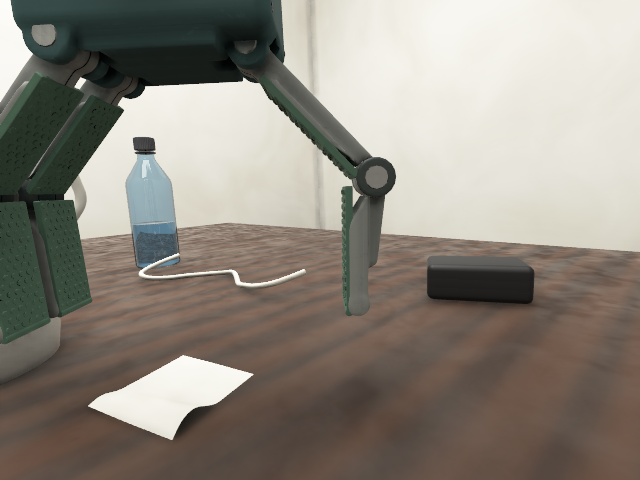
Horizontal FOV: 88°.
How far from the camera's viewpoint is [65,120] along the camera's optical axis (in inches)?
6.59

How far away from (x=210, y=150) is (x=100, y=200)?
1.733ft

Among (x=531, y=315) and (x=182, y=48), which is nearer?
(x=182, y=48)

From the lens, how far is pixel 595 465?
12.6 cm

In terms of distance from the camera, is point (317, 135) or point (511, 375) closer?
point (317, 135)

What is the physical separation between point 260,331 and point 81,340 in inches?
5.60

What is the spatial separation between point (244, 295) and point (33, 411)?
0.198 m

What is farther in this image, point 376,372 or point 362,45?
point 362,45

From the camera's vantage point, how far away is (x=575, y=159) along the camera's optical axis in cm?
118.5

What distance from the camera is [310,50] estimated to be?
6.546 ft

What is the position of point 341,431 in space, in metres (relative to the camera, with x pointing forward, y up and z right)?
(0.150, -0.087, 0.010)

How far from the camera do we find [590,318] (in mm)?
259

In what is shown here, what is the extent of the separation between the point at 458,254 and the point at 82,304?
0.479 metres

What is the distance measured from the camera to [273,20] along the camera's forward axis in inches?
5.80

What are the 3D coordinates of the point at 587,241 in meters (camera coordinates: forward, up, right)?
(1.193, -0.005, 0.968)

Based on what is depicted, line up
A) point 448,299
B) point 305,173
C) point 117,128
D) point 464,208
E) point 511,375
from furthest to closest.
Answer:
1. point 305,173
2. point 464,208
3. point 117,128
4. point 448,299
5. point 511,375

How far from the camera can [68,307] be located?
19.8 cm

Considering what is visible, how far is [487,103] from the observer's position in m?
1.363

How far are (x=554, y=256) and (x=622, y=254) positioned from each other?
0.091 m

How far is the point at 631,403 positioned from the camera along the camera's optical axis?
0.525ft

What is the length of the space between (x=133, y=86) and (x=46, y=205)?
0.275ft

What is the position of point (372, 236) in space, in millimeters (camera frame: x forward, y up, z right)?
(173, 2, 28)

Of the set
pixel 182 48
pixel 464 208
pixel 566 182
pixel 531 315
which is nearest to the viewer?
pixel 182 48
